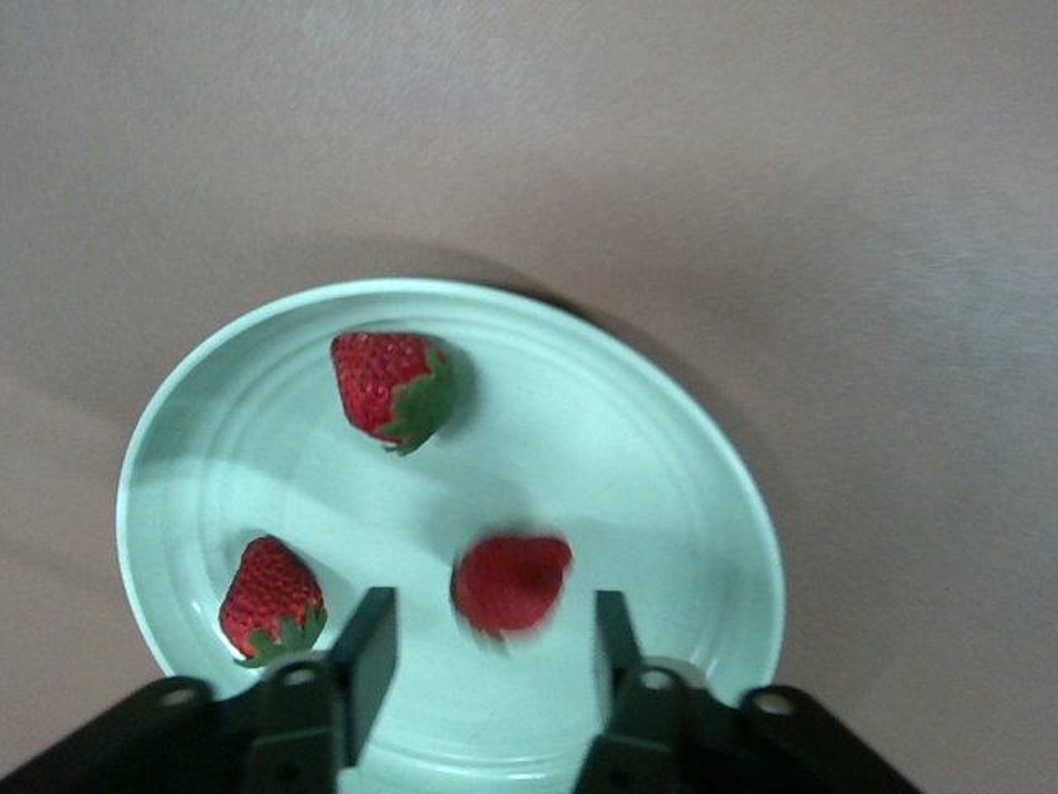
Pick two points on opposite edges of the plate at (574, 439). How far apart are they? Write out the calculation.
Actual span ≈ 19.1 cm
Edges: (118, 536), (774, 536)
Apparent span = 774 - 118 = 656 px
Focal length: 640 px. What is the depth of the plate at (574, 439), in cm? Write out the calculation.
Distance = focal length * actual span / apparent span = 640 * 19.1 / 656 = 18.6 cm
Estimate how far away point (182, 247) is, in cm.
18.6
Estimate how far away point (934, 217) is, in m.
0.16
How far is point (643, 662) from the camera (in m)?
0.12
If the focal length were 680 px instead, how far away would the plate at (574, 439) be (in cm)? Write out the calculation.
Distance = focal length * actual span / apparent span = 680 * 19.1 / 656 = 19.8 cm
